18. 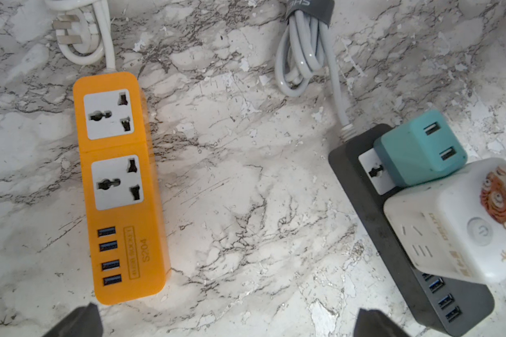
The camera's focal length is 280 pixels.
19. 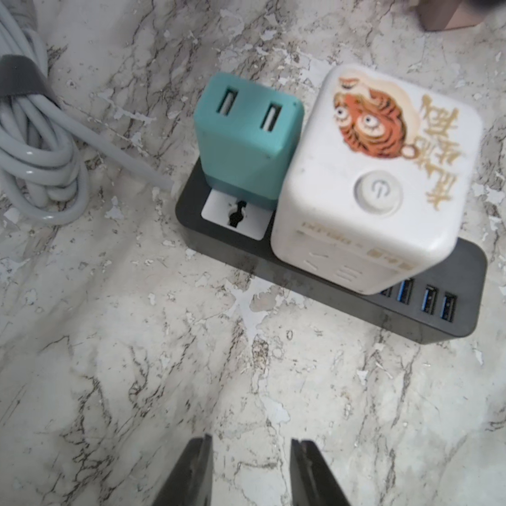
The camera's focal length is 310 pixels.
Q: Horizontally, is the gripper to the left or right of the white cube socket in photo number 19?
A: left
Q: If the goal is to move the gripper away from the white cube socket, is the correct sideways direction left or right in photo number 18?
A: left
